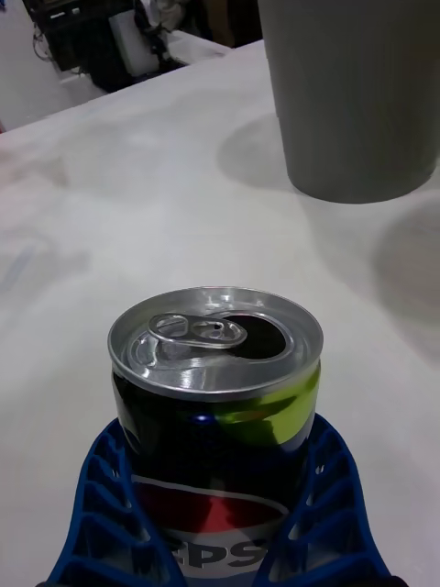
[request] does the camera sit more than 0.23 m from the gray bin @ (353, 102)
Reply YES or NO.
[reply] YES
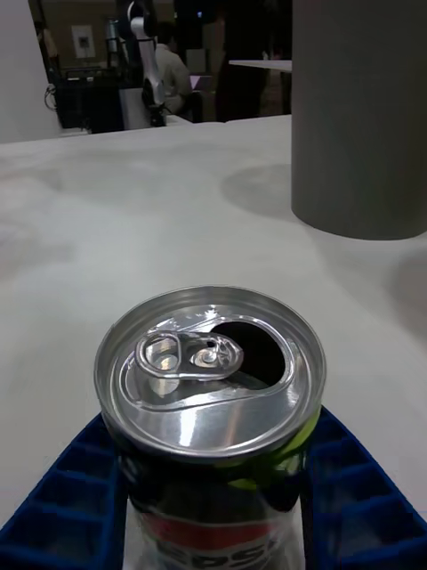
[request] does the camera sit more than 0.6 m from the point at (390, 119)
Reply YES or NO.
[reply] NO
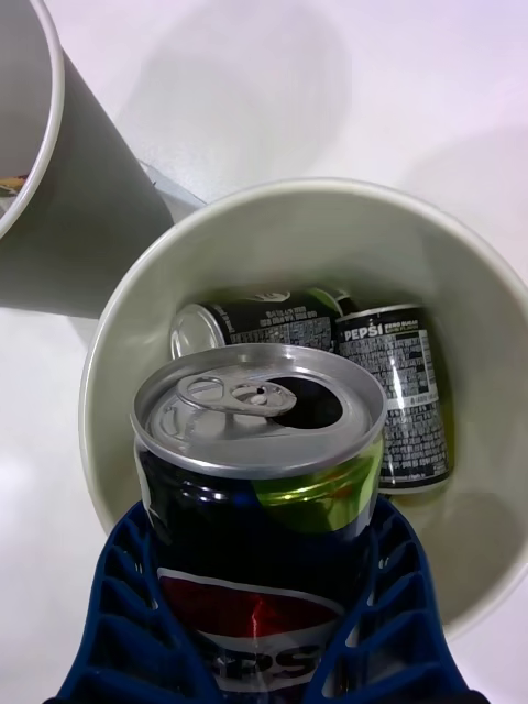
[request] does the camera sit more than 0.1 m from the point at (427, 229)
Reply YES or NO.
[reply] YES
